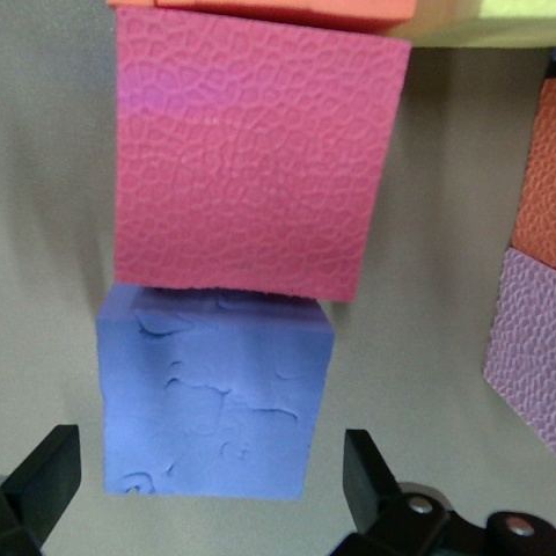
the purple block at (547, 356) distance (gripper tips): 12.0 centimetres
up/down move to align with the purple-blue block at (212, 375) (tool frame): 4.3 centimetres up
